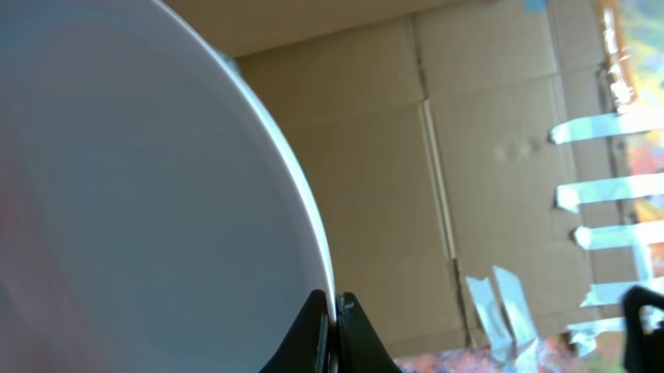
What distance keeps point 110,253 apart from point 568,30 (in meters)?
0.926

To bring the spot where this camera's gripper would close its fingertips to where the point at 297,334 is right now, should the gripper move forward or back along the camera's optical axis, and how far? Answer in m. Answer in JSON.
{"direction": "back", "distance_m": 0.028}

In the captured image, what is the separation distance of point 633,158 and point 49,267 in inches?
38.75

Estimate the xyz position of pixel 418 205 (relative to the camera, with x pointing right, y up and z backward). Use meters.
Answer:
(0.192, -0.040, -0.761)

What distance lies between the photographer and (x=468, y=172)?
753 mm

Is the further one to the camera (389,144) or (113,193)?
(389,144)

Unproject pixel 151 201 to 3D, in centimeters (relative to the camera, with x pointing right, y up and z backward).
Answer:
(-6.5, -0.5, -12.1)

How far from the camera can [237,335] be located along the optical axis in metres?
0.121

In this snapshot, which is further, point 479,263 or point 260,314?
point 479,263

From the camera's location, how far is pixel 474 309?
2.501ft

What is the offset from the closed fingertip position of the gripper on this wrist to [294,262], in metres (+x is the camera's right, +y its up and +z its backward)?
(-0.011, 0.010, -0.010)

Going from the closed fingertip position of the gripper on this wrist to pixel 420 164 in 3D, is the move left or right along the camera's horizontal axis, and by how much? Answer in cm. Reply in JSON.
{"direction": "right", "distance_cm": 19.7}

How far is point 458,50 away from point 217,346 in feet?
2.579

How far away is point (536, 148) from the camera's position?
74.3cm

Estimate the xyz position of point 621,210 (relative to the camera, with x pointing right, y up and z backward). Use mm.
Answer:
(639, -51, -739)

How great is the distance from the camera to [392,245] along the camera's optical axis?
768 mm

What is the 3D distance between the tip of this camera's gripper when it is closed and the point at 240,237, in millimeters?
38

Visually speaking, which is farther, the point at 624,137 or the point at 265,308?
the point at 624,137

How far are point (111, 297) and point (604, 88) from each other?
0.944m

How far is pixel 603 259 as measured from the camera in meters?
0.743

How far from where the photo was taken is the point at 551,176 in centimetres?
74.4

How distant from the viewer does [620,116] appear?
0.731 m

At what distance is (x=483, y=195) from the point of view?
2.470 feet

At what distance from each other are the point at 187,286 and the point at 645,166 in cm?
96.1

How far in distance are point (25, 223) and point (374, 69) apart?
0.713m
